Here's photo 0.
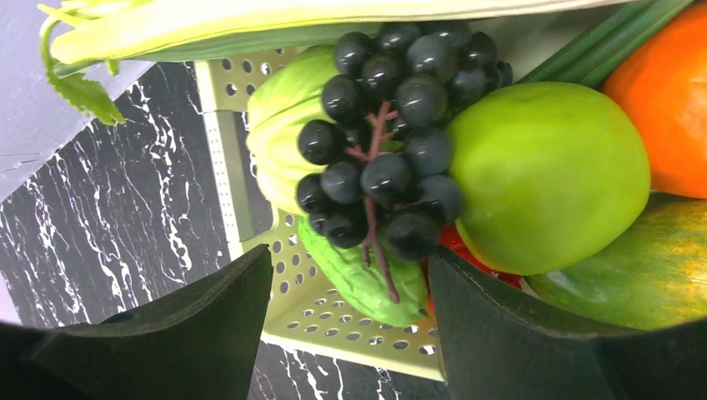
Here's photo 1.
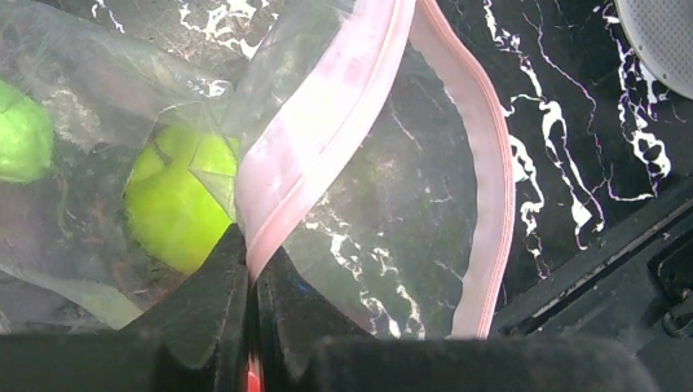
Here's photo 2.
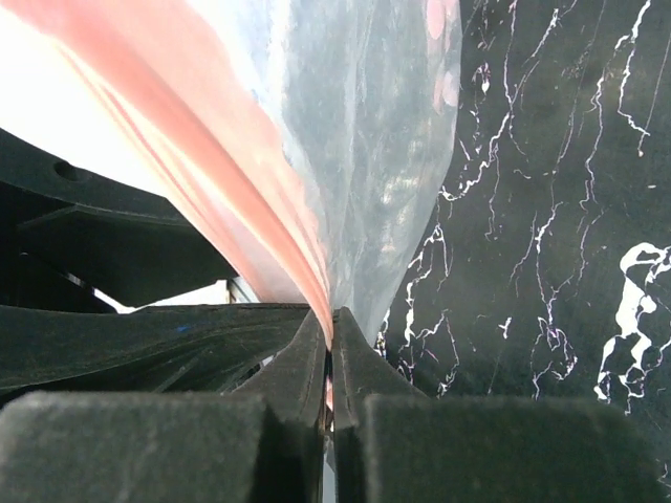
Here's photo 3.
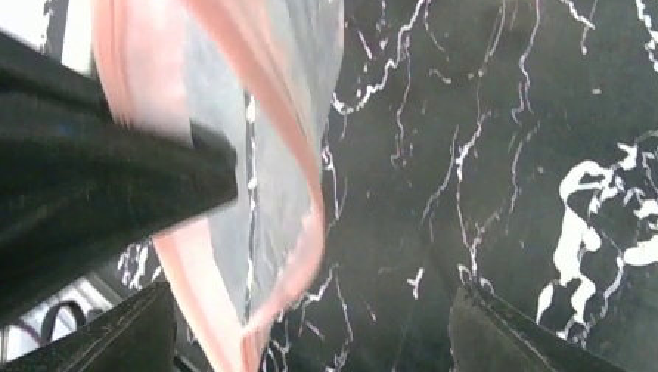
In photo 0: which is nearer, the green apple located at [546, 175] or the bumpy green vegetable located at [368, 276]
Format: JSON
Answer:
{"answer": "green apple"}
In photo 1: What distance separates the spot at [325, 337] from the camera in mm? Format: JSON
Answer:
{"answer_mm": 79}
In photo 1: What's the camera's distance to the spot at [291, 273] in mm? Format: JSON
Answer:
{"answer_mm": 109}
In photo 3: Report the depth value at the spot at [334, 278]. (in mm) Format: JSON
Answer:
{"answer_mm": 364}
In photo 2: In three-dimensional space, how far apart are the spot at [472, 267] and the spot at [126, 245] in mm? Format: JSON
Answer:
{"answer_mm": 248}
